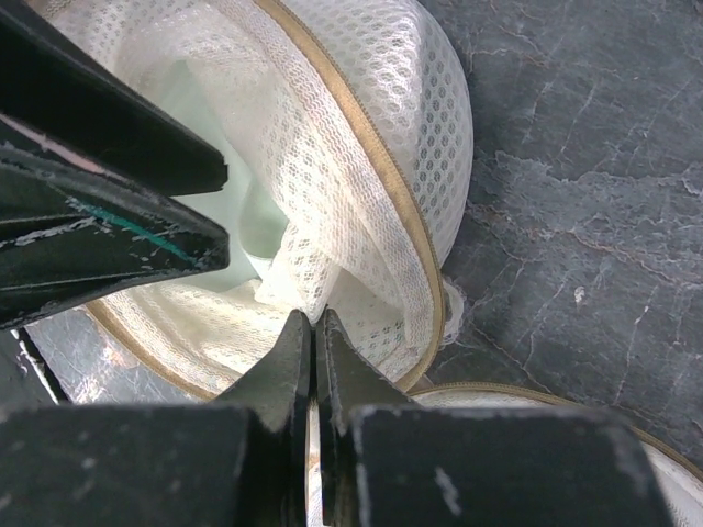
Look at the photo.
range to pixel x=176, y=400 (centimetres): 23.6
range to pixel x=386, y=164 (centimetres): 11.6
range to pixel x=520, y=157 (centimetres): 18.2
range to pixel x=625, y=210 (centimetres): 16.9
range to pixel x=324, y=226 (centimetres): 12.5
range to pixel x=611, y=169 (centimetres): 17.1
